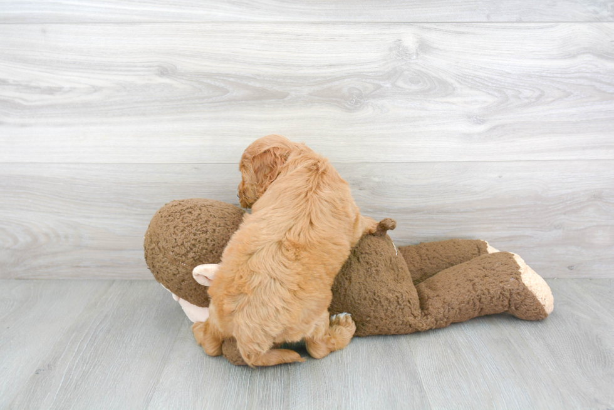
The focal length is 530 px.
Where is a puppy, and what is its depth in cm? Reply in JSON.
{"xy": [284, 257], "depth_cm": 61.2}
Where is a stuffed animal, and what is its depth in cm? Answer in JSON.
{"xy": [361, 277], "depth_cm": 71.6}
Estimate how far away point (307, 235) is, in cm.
62.1
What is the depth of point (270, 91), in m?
0.797
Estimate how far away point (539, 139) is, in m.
0.824
